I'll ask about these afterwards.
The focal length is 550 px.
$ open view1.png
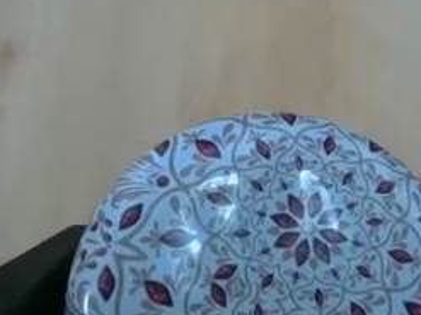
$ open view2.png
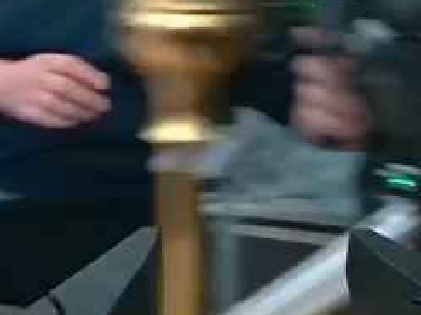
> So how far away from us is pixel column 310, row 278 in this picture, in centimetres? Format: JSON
{"answer_cm": 29.4}
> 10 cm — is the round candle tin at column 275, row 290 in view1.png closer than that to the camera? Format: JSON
{"answer": true}
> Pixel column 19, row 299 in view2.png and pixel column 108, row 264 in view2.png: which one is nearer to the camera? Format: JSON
{"answer": "pixel column 108, row 264 in view2.png"}
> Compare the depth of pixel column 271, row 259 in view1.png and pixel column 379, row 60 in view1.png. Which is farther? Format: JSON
{"answer": "pixel column 379, row 60 in view1.png"}
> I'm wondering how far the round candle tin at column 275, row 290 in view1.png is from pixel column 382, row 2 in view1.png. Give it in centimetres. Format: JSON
{"answer_cm": 15.8}
